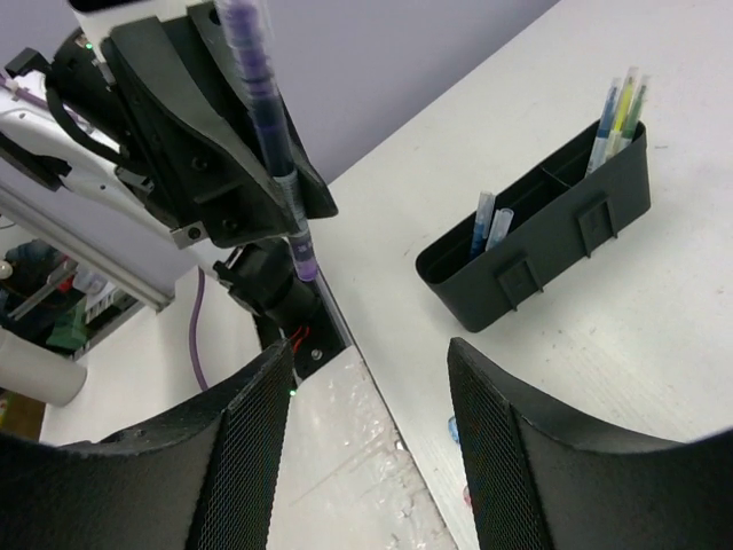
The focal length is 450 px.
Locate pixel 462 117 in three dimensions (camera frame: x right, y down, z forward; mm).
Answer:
(136, -259, 706)

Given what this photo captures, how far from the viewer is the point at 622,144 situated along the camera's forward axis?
40.6cm

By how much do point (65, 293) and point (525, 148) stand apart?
1379 mm

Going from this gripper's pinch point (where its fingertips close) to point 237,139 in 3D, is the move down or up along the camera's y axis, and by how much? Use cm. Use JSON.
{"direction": "up", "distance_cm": 7.1}

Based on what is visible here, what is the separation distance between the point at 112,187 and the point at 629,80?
0.506m

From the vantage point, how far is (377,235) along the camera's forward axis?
0.650m

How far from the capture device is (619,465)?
4.7 centimetres

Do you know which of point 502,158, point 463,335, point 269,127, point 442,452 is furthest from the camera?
point 502,158

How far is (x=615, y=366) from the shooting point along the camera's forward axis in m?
0.390

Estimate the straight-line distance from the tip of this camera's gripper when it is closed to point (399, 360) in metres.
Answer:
0.368

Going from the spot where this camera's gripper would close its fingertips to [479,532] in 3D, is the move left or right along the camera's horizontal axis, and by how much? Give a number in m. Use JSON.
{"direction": "right", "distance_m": 0.026}

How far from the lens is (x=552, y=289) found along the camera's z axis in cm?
46.3

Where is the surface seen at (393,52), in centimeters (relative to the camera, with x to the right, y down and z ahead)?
(2.9, -38.2, 74.4)

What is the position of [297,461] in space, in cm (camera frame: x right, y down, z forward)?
(-8.7, 19.7, 49.5)

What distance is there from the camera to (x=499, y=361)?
0.448 meters

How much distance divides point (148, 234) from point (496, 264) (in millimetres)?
625

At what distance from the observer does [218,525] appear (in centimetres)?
7.6

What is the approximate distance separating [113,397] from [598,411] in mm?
730

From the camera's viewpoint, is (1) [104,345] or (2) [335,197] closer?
(2) [335,197]

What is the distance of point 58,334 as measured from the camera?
64.14 inches

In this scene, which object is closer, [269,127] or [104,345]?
[269,127]

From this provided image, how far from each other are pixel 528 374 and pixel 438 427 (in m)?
0.102

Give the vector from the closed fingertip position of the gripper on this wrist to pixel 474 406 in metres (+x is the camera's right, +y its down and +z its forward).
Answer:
(0.026, 0.013, -0.038)

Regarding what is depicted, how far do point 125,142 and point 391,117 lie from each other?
1.986ft

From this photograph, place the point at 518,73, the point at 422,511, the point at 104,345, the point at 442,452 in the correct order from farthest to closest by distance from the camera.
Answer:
1. the point at 104,345
2. the point at 518,73
3. the point at 442,452
4. the point at 422,511

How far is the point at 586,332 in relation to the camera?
1.377ft

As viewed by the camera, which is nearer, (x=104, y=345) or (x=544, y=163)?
(x=544, y=163)
